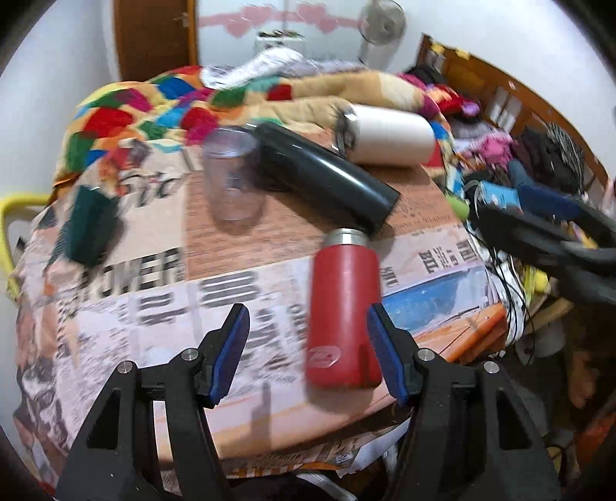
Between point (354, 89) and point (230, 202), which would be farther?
point (354, 89)

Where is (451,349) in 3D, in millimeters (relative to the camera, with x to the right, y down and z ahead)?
(149, 106, 200)

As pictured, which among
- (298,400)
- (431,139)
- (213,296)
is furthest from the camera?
(431,139)

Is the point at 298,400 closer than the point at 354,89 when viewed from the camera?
Yes

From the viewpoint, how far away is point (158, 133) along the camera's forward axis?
526 millimetres

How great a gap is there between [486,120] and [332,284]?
1403mm

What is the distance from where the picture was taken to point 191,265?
0.222 metres

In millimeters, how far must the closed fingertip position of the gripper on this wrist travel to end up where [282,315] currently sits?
85

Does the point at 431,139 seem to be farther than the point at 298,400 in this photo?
Yes

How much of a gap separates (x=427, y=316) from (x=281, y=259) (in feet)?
0.541

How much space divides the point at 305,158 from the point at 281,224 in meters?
0.076

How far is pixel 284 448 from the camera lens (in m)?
0.148

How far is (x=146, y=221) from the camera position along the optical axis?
247 mm

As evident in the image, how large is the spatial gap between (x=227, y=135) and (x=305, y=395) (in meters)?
0.253

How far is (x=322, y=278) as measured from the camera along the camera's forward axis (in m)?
0.179

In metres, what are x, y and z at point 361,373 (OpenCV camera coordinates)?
(0.035, 0.083, 0.140)

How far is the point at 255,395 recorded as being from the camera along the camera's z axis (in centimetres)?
16.7

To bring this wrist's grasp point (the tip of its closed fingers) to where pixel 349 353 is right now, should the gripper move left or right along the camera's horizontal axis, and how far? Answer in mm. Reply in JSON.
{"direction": "right", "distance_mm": 27}

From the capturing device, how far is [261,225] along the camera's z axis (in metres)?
0.257

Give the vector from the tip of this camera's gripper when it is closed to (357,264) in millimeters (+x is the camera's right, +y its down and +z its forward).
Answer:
(37, -22, 46)

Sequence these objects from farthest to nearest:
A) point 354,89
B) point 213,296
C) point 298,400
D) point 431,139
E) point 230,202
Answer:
point 354,89 → point 431,139 → point 230,202 → point 213,296 → point 298,400

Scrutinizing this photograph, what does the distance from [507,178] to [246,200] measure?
95.2 cm

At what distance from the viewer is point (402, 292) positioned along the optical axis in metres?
0.231

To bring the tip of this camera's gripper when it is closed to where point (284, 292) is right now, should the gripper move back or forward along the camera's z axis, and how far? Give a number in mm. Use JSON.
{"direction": "forward", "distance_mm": 89}

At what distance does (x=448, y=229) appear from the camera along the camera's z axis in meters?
0.286

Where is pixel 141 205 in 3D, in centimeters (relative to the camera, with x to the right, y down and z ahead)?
(-22.8, -5.9, 26.0)

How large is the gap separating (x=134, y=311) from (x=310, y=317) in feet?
0.597
